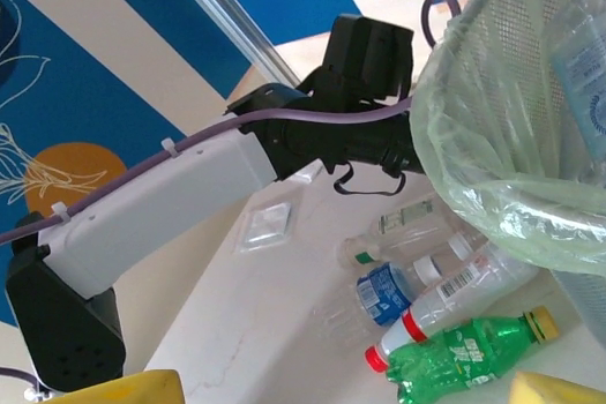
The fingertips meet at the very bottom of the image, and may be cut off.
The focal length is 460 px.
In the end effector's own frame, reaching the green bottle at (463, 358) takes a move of 0.108 m to the right, 0.214 m down and 0.245 m forward.
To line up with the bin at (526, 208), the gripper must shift right.
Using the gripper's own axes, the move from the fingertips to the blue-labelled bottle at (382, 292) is 0.042 m to the right, 0.212 m down and 0.346 m forward.
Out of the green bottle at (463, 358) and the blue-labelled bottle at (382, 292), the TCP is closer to the green bottle.
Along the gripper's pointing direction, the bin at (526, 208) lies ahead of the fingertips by 0.101 m.
